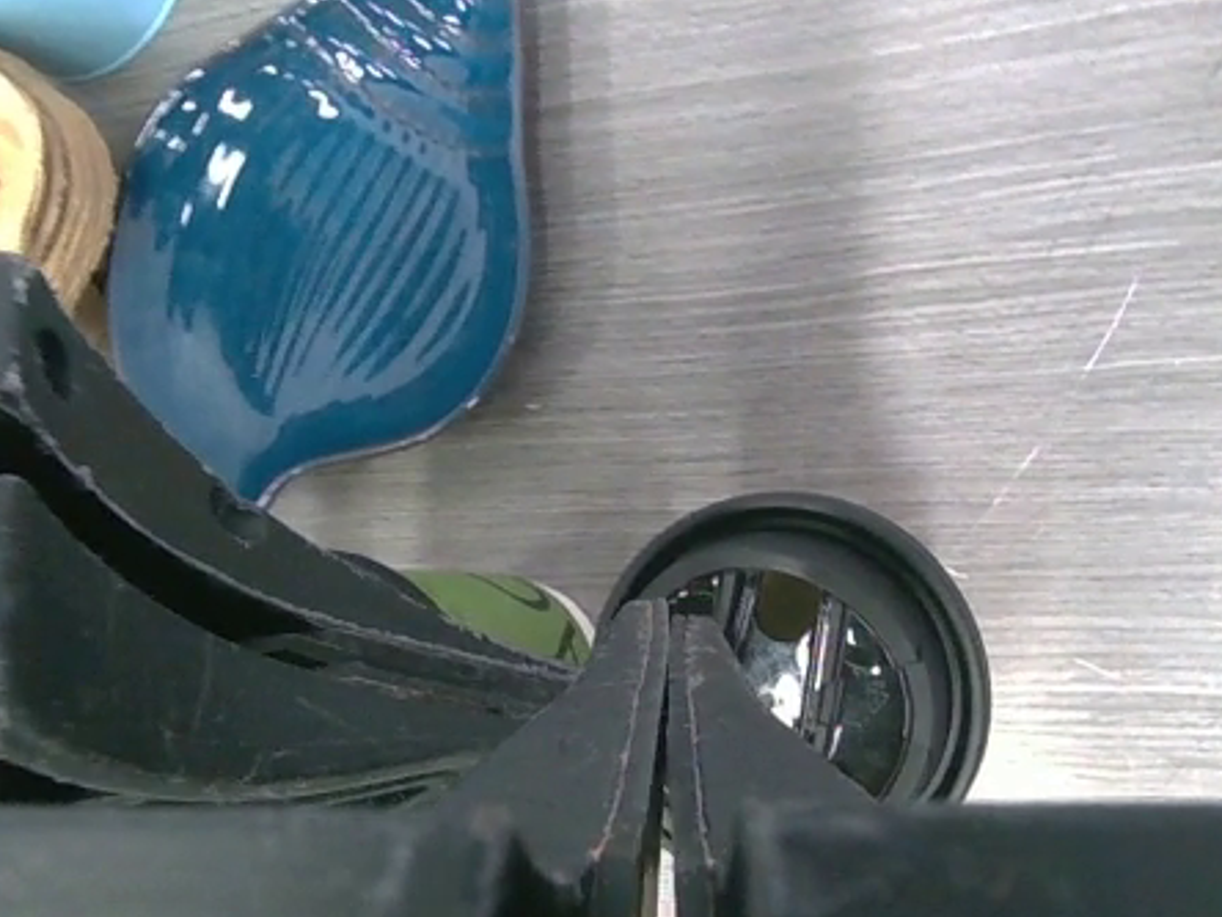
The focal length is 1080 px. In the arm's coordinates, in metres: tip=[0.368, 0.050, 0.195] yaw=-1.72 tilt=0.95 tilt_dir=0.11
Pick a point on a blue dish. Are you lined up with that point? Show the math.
Blue dish: pixel (315, 276)
Going straight down, the gripper lands at: (790, 607)
Offset right in the image: about -0.187 m
Offset up in the image: about 0.102 m
Image right, in the arm's axes = (cos(yaw), sin(yaw)) = (cos(-1.72), sin(-1.72)) = (-0.149, -0.989)
Image up, in the arm's axes = (-sin(yaw), cos(yaw)) = (0.989, -0.149)
Move = offset right * image right + offset up * image up = -0.187 * (-0.149, -0.989) + 0.102 * (0.989, -0.149) = (0.129, 0.170) m
New position = tip + move = (0.368, 0.050) + (0.129, 0.170) = (0.497, 0.220) m
Distance to move = sqrt(0.129^2 + 0.170^2) = 0.213 m
Lined up (within 0.02 m)? 0.213 >= 0.02, so no
